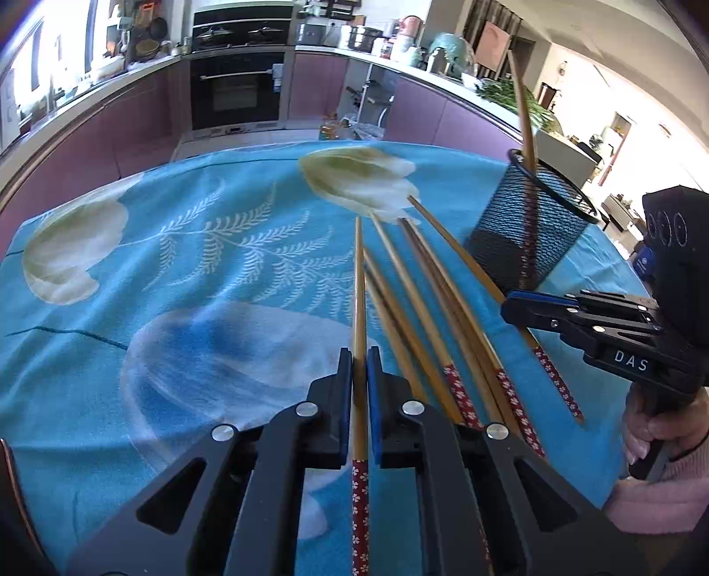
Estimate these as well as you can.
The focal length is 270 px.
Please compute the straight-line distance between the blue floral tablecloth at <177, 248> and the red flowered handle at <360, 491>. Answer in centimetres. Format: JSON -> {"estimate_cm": 18.6}
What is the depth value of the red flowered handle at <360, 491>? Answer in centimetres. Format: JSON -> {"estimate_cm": 9.4}
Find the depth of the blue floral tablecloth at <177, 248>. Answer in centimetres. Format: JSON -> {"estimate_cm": 16.3}
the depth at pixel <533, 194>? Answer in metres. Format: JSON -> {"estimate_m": 0.150}
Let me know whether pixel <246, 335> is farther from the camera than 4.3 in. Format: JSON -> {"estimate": true}
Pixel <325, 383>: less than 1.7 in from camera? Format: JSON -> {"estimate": false}
